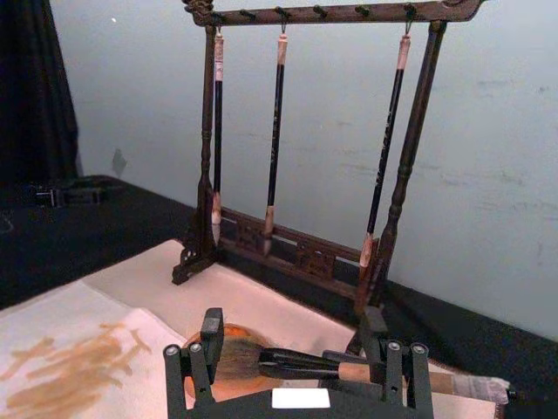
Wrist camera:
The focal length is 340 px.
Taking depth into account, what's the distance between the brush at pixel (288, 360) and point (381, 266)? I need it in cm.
13.4cm
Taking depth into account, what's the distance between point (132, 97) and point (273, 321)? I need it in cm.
62.3cm
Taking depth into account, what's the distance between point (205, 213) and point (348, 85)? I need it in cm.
26.8cm
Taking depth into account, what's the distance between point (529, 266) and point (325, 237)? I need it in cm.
28.0cm
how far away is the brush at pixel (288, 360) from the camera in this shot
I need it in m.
0.288m
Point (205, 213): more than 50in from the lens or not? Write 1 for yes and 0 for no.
0
